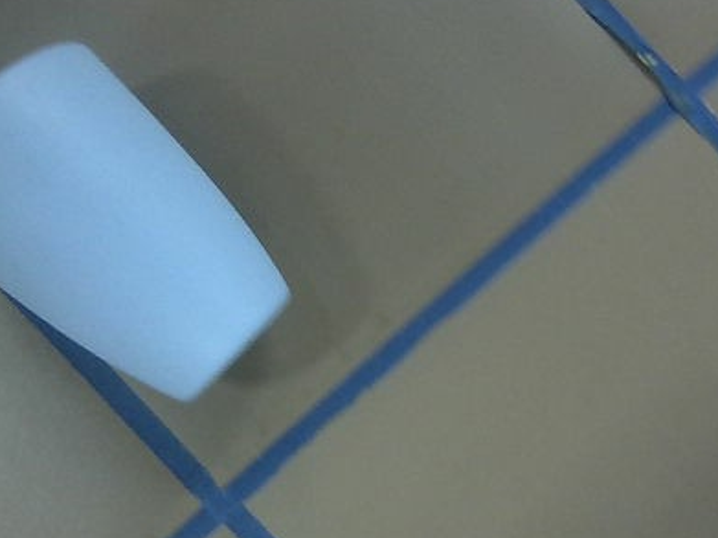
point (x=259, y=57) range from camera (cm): 35
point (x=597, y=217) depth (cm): 35
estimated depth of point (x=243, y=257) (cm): 31
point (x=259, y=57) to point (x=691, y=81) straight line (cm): 18
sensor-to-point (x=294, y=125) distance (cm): 35
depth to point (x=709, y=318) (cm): 35
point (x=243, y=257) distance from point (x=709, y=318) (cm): 19
